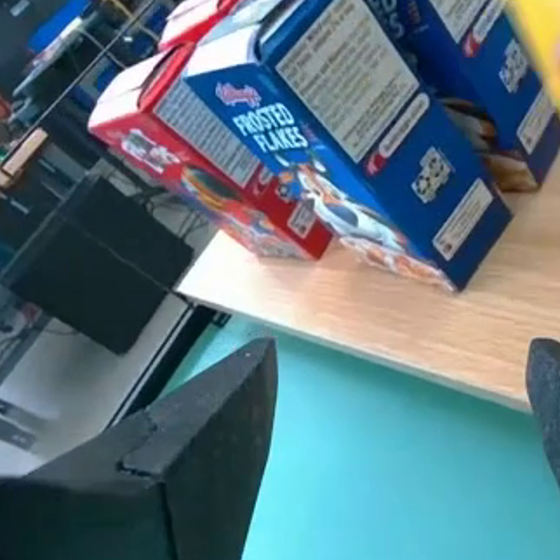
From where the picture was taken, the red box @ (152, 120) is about 242 millimetres away.
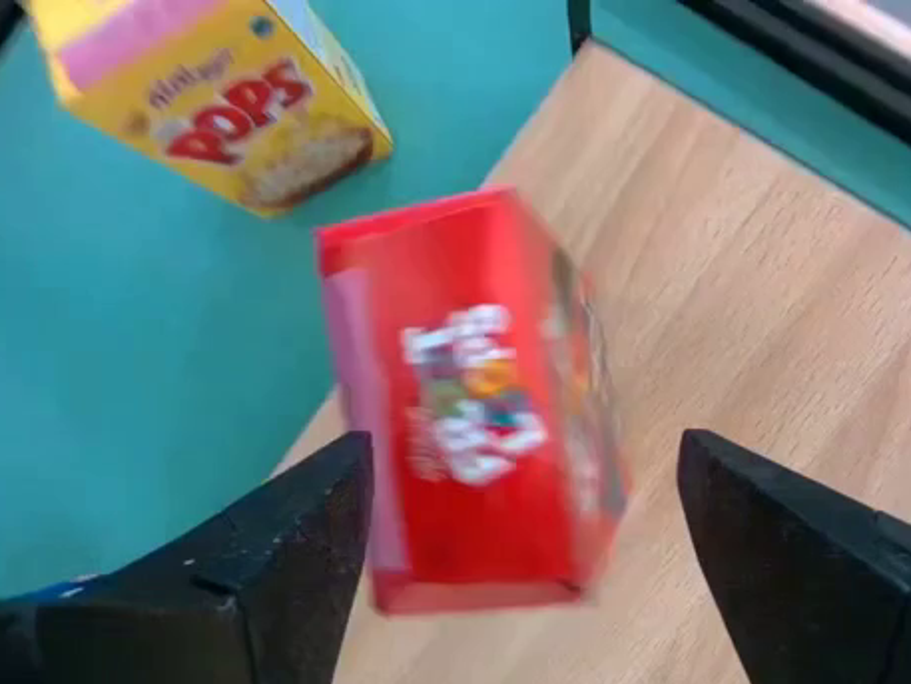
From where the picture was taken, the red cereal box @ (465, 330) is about 114 millimetres away.
